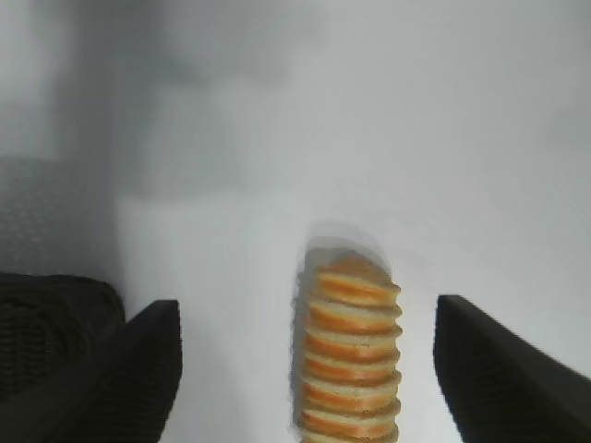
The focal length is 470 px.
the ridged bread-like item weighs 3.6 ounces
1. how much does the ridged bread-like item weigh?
3.6 ounces
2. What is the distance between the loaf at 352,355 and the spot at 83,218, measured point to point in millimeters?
I'd say 184 mm.
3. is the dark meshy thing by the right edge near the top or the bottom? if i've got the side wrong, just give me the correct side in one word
left
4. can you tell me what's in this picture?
a ridged, bread-like item lies on a pale surface between two gripper tips, with a meshy object partly in view nearby.
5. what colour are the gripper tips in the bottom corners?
black
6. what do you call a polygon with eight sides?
a polygon with eight sides is called an octagon.
